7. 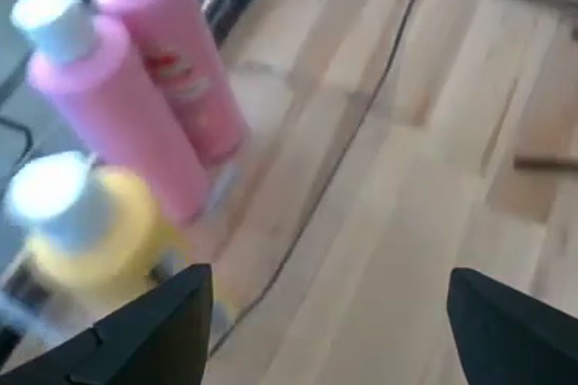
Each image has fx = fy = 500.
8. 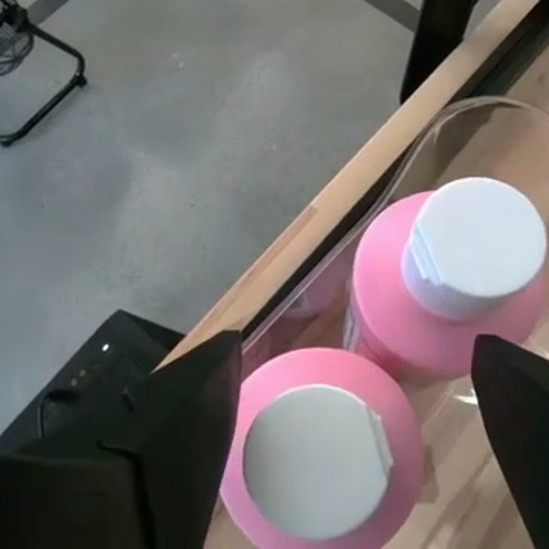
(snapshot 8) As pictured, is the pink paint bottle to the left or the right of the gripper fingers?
right

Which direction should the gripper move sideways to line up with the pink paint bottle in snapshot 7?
left

